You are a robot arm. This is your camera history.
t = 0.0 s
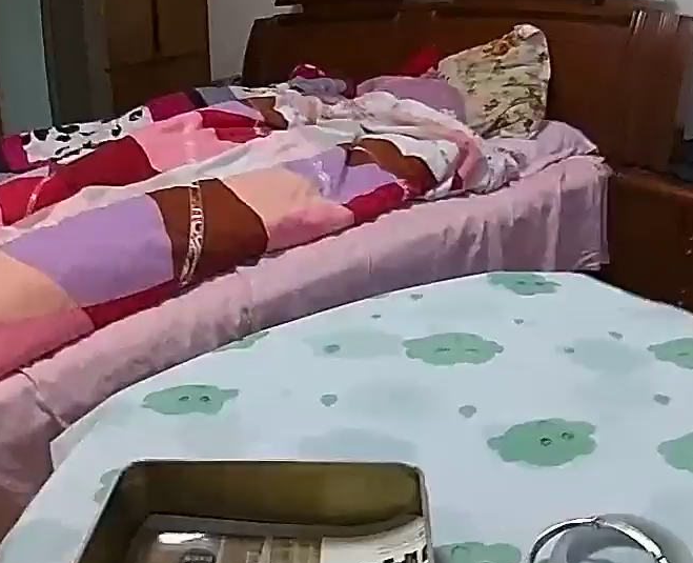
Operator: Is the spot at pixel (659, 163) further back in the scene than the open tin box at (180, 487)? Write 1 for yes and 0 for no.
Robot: 1
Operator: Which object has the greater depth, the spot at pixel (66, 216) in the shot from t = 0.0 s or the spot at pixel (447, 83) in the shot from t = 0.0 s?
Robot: the spot at pixel (447, 83) in the shot from t = 0.0 s
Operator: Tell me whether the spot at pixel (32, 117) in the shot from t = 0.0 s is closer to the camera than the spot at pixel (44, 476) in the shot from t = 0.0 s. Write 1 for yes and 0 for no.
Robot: 0
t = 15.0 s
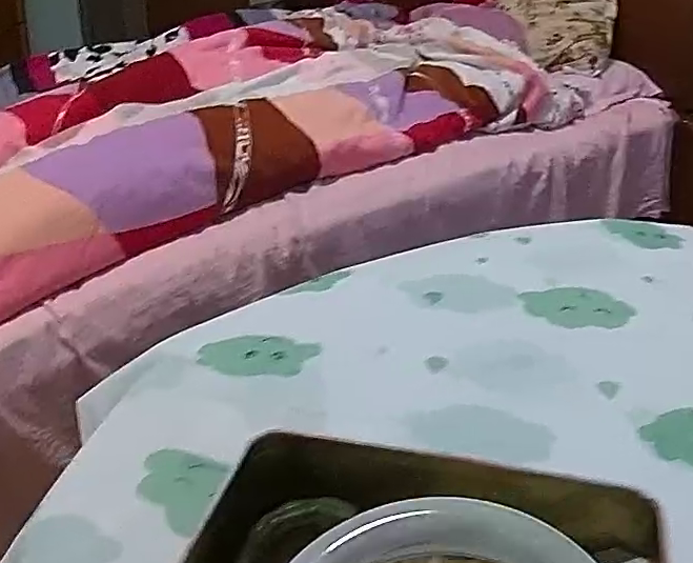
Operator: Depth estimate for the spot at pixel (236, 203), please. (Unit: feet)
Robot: about 3.0 feet
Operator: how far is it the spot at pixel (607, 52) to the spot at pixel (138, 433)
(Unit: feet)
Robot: about 5.6 feet
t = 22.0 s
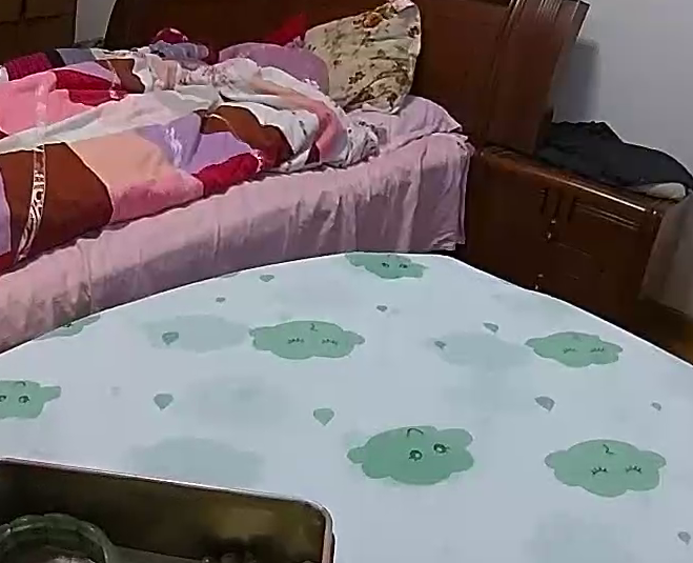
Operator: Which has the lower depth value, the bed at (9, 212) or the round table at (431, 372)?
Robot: the round table
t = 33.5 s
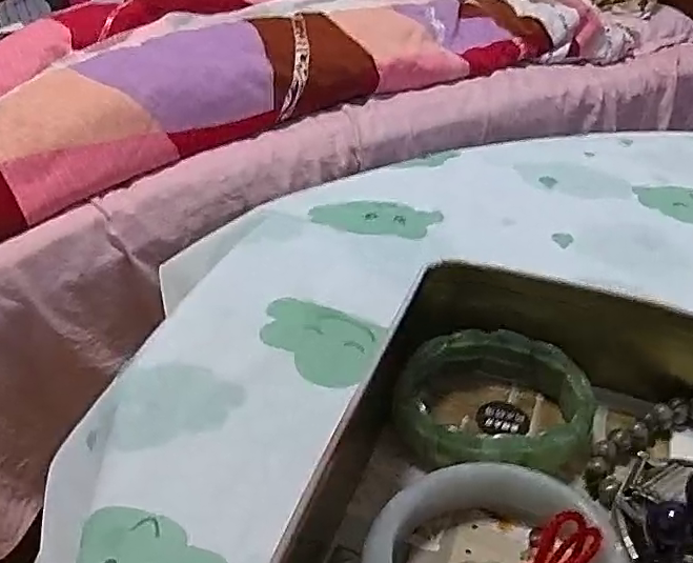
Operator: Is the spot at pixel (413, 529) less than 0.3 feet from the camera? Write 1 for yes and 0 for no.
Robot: 0
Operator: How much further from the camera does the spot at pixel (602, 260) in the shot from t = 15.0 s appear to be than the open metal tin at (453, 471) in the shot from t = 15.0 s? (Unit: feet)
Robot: about 0.7 feet
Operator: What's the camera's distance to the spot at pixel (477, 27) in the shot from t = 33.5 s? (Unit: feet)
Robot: about 3.9 feet
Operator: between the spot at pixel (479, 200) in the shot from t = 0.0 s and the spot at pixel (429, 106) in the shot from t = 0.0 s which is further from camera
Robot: the spot at pixel (429, 106) in the shot from t = 0.0 s
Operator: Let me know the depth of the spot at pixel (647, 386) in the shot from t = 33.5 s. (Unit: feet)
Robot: about 0.7 feet
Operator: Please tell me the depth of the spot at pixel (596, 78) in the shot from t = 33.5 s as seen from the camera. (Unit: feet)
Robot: about 4.0 feet
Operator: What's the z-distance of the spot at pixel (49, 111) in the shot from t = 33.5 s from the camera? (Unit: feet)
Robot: about 2.4 feet
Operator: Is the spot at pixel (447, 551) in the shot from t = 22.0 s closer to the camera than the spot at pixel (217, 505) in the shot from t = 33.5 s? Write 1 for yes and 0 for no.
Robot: 0
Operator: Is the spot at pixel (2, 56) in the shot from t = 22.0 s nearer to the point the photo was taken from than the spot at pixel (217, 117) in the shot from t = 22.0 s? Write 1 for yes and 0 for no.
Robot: 0
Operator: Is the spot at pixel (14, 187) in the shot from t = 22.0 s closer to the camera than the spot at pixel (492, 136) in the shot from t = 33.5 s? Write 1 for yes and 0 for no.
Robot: 1
